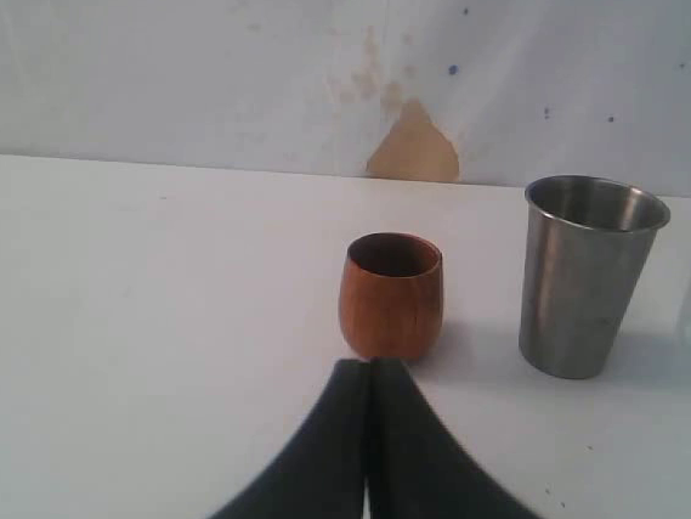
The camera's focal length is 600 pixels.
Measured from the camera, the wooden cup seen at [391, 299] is 0.38 m away.
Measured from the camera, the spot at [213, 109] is 0.69 m away.
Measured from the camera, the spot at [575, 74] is 0.63 m away.
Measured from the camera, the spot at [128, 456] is 0.34 m away.
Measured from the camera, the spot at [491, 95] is 0.65 m away.
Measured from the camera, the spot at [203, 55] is 0.66 m away.
